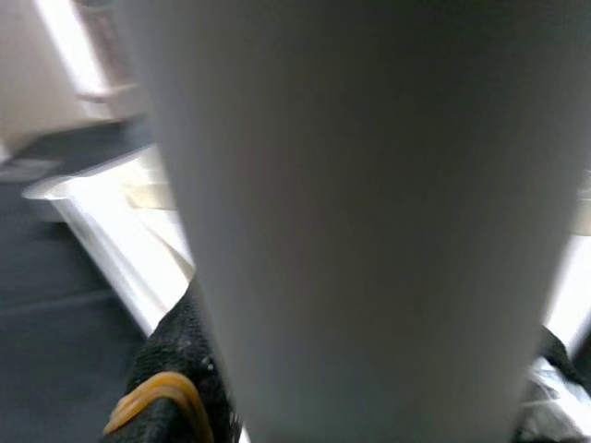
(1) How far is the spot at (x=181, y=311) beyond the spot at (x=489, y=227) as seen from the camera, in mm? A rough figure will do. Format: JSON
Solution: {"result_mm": 24}
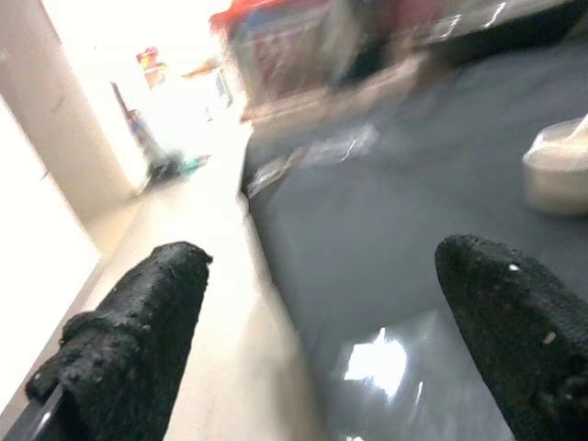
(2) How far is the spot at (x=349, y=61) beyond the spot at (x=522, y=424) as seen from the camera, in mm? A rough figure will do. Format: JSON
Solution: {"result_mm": 950}
